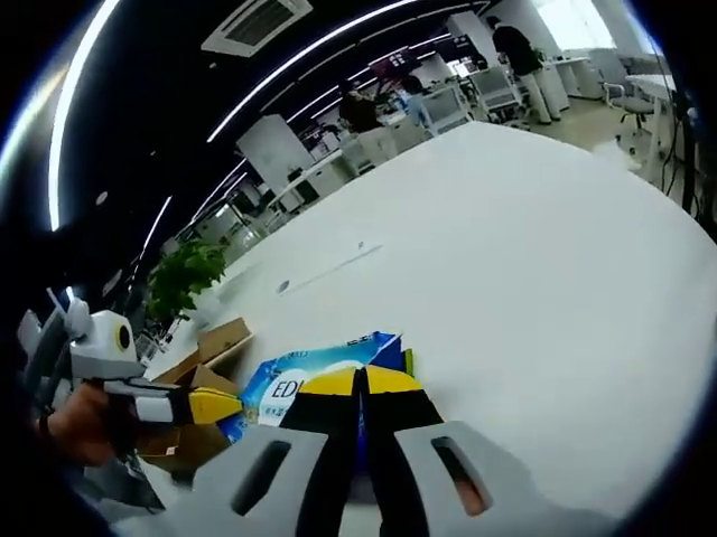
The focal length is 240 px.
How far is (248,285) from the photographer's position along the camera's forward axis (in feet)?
2.34

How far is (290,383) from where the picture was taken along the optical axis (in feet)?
0.57

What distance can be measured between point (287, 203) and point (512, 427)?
4.73 meters

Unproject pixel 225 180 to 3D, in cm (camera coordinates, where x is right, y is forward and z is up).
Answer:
(-348.8, 517.4, 218.1)

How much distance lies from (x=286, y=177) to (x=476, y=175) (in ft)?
18.15

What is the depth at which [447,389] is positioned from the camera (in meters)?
0.17

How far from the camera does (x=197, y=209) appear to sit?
5.12 m

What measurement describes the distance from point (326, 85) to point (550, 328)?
6335 millimetres

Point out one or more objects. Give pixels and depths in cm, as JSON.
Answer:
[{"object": "shoe box", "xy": [211, 339], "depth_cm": 30.4}, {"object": "wipes pack", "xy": [294, 374], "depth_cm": 18.3}, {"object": "potted plant", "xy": [185, 280], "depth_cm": 61.9}]

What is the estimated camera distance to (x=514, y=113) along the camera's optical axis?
2.10 meters

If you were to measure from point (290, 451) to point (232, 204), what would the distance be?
249.51 inches

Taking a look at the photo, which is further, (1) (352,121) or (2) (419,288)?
(1) (352,121)

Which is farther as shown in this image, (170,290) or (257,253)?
(257,253)

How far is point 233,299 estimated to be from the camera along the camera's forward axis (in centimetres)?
71.1

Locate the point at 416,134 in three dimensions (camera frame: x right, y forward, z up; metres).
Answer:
(0.657, 2.394, 1.505)

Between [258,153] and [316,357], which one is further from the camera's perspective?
[258,153]

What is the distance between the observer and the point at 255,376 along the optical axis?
204 millimetres

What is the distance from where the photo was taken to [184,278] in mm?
618
